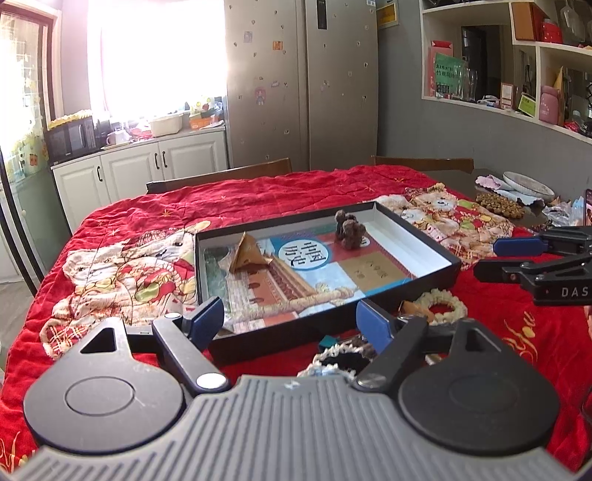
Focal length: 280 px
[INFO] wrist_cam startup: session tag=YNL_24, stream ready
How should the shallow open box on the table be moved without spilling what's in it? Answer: Keep it level and lift it slowly.
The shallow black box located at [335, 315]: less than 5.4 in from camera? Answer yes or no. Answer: No.
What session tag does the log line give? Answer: The session tag is YNL_24.
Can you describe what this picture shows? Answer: A gripper faces a table with a red patterned cloth, where a shallow black-rimmed box holds a few small items, with white cabinets, a large fridge and wall shelves behind.
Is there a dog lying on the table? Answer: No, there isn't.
